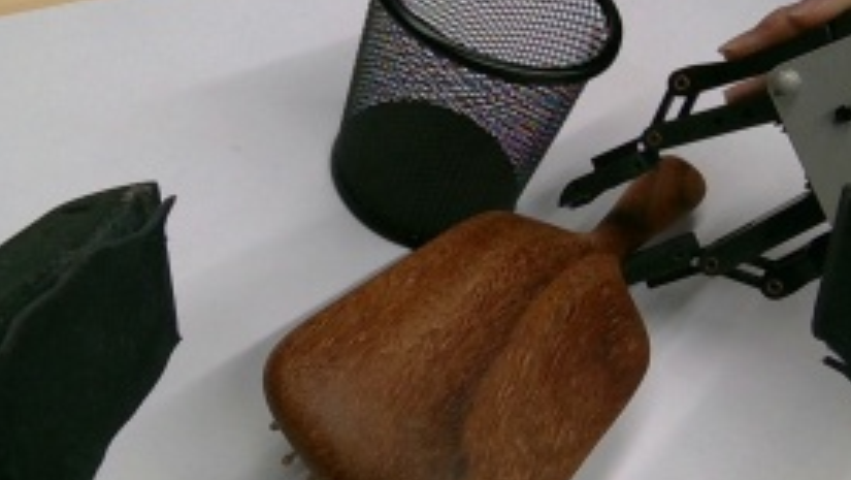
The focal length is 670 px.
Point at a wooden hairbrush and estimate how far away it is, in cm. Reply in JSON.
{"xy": [453, 382], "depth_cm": 18.4}
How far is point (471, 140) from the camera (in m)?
0.23
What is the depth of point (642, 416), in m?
0.25
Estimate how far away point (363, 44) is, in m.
0.24
